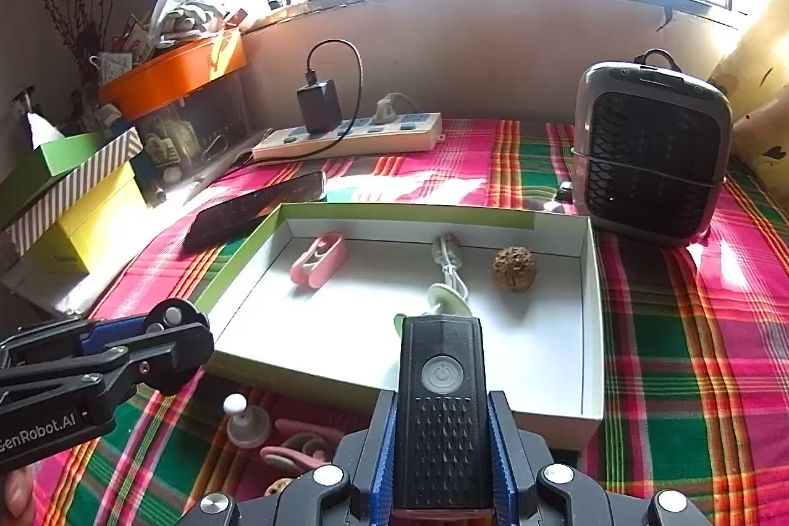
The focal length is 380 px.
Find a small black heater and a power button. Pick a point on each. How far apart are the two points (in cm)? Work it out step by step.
Small black heater: at (650, 151), depth ≈ 21.5 cm
Power button: at (443, 375), depth ≈ 11.4 cm
Difference in the image plane ≈ 19.1 cm
Depth difference = 21.5 − 11.4 = 10.1 cm
Straight-line distance = √(difference in the image plane² + depth difference²) = √(19.1² + 10.1²) = 21.6 cm
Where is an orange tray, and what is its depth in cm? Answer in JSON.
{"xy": [174, 68], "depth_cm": 36.8}
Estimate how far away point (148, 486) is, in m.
0.16
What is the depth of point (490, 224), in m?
0.26
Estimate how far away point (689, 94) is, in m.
0.18
